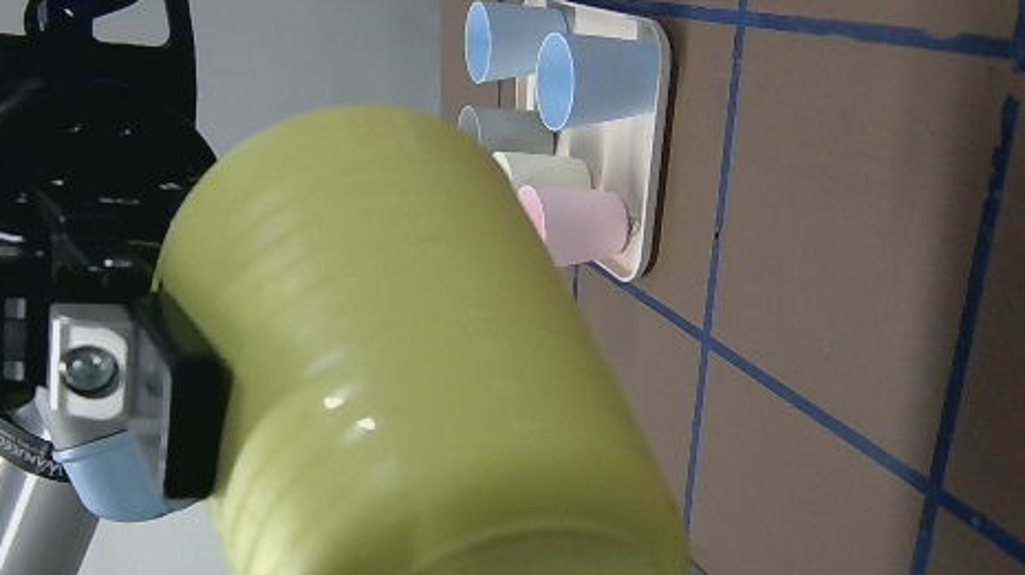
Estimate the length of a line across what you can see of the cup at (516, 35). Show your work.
Physical size ≈ 6.5 cm
Endpoints: (516, 5), (516, 76)
Size in pixels = 76 − 5 = 71 px
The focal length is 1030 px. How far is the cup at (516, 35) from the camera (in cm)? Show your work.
Distance = focal length × physical size ÷ size in pixels = 1030 × 6.5 ÷ 71 = 94.3 cm
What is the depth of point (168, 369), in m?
0.140
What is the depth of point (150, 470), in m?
0.148
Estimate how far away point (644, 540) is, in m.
0.132
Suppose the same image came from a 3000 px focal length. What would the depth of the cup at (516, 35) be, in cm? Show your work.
Distance = focal length × physical size ÷ size in pixels = 3000 × 6.5 ÷ 71 = 274.6 cm
